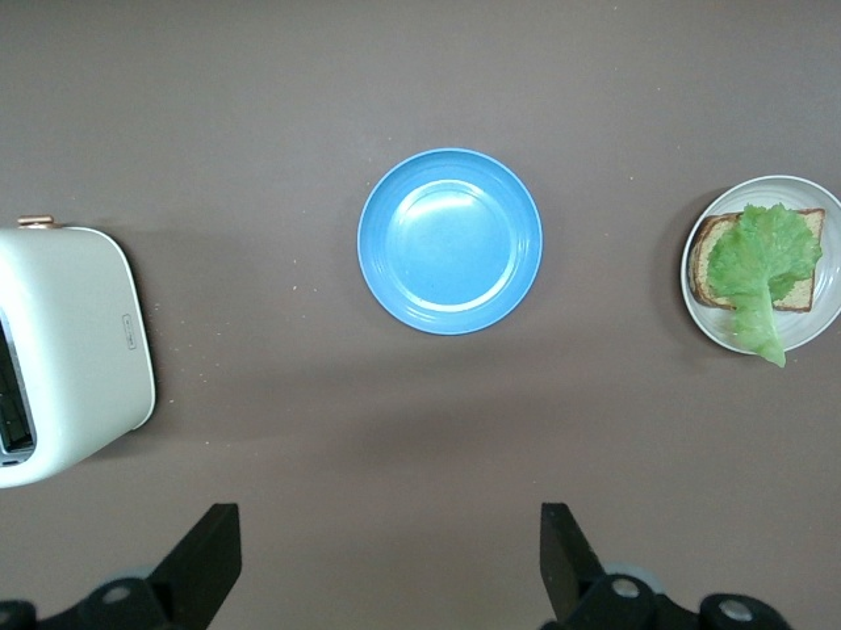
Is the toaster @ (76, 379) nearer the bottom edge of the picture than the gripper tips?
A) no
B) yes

A

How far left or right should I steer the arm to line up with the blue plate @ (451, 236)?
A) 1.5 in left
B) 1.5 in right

B

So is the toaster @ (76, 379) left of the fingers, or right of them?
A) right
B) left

B

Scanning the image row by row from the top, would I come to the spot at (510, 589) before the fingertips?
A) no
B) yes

A

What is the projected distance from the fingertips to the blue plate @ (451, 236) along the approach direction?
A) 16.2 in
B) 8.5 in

A

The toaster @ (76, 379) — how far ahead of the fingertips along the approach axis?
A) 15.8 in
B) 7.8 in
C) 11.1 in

C

